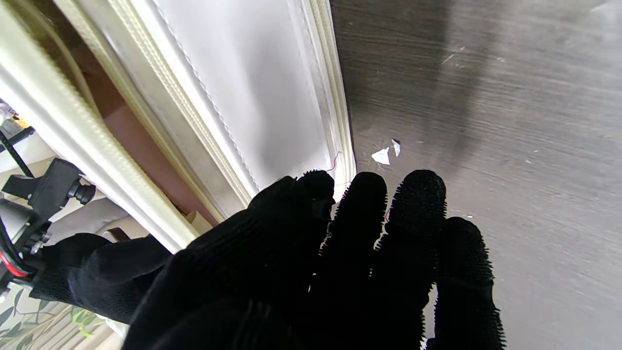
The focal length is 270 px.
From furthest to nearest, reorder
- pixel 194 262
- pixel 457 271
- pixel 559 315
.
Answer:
1. pixel 559 315
2. pixel 457 271
3. pixel 194 262

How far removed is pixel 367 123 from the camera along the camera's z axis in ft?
0.512

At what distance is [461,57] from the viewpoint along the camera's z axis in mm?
102

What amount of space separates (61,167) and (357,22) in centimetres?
22.6

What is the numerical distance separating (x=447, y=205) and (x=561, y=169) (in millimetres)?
63

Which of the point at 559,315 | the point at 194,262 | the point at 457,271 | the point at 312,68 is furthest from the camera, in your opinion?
the point at 559,315

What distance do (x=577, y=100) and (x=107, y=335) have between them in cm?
70.0

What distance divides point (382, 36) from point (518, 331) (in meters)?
0.274

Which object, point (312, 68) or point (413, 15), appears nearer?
point (413, 15)

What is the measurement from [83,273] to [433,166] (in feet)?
0.799

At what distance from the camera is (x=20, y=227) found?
18.3cm

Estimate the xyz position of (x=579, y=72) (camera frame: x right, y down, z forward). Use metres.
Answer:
(0.090, -0.037, 0.085)

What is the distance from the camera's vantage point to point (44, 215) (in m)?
0.193

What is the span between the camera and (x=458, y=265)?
0.097 m

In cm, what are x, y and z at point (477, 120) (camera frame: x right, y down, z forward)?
(7.7, -2.9, 11.7)

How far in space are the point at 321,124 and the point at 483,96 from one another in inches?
3.05

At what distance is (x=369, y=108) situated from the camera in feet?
0.484

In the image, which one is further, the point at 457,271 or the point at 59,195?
the point at 59,195

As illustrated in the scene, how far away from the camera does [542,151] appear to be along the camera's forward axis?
0.360 ft

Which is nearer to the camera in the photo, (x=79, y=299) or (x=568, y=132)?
(x=568, y=132)

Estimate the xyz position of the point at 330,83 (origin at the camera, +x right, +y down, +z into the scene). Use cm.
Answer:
(1.4, -5.4, 14.0)

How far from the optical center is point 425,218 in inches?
3.64

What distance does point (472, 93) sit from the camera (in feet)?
0.360
